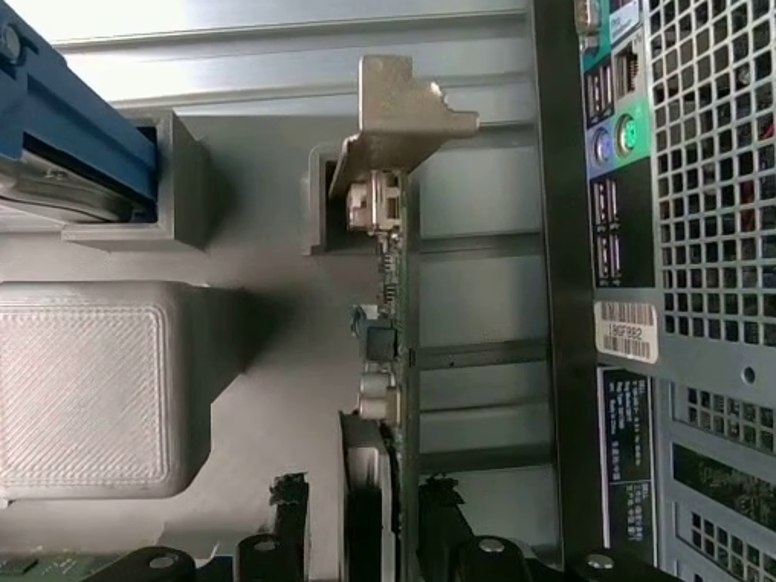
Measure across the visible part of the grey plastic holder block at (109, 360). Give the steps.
True span ≈ 2.8 cm
Endpoints: (109, 283), (109, 497)
Span in the image = 497 - 283 = 214 px
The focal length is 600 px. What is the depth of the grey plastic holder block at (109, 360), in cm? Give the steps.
Distance = focal length × true span / span in the image = 600 × 2.8 / 214 = 7.9 cm
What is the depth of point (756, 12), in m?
0.12
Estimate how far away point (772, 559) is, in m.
0.16
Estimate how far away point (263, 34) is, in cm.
21.5
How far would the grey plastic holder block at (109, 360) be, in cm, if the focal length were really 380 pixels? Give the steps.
Distance = focal length × true span / span in the image = 380 × 2.8 / 214 = 5.0 cm
